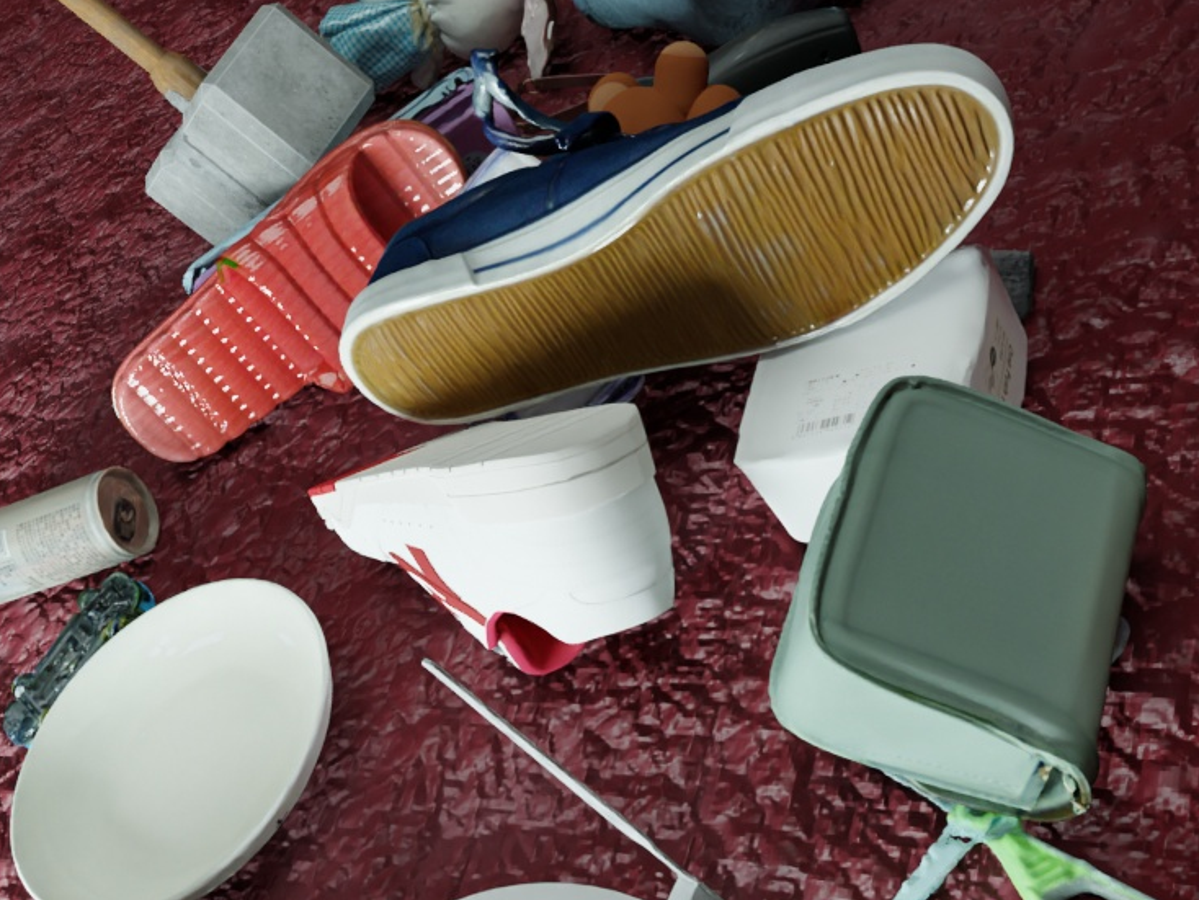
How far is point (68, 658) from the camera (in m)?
0.78
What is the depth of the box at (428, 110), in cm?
88.0
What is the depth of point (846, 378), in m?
0.56
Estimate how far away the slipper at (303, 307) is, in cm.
83.3
